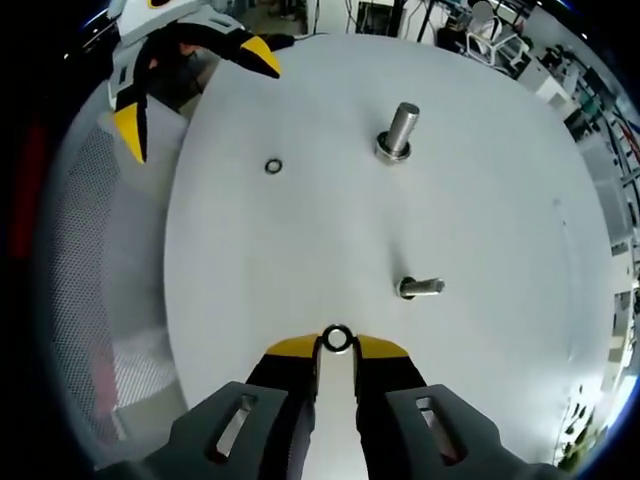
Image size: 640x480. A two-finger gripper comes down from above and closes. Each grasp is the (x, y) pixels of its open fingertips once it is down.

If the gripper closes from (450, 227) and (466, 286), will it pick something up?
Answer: No

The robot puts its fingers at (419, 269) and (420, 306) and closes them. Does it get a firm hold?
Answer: Yes

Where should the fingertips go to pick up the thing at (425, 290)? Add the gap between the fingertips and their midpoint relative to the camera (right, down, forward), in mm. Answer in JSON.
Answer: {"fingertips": [[402, 255], [432, 319]], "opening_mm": 53, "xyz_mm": [65, 31, 139]}

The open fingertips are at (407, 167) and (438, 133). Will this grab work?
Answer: No

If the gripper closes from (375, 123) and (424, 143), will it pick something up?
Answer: Yes

